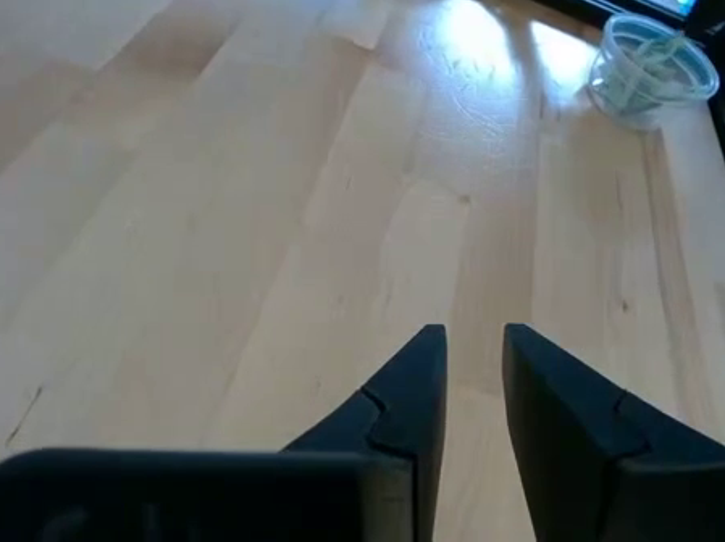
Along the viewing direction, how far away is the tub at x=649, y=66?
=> About 45.2 cm.
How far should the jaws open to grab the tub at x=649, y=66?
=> Somewhere near 10.0 cm.
